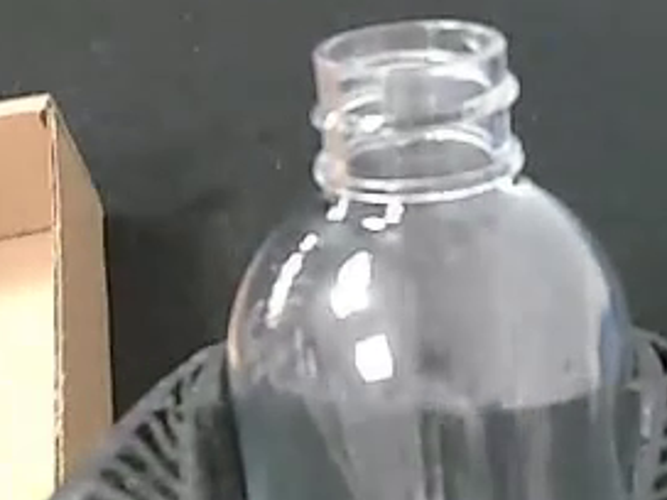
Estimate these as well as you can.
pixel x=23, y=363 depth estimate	12.4 inches
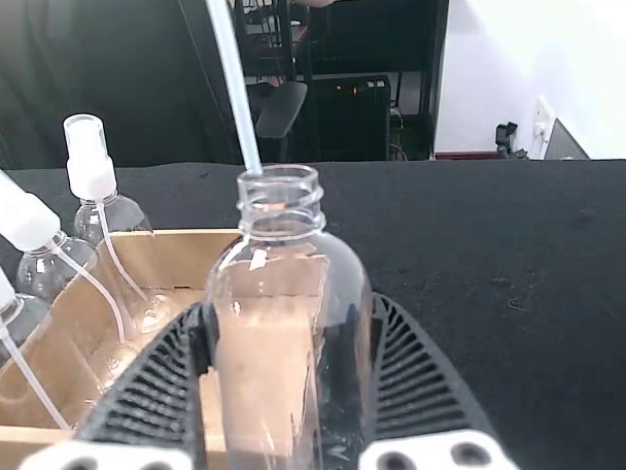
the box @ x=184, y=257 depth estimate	12.4 inches
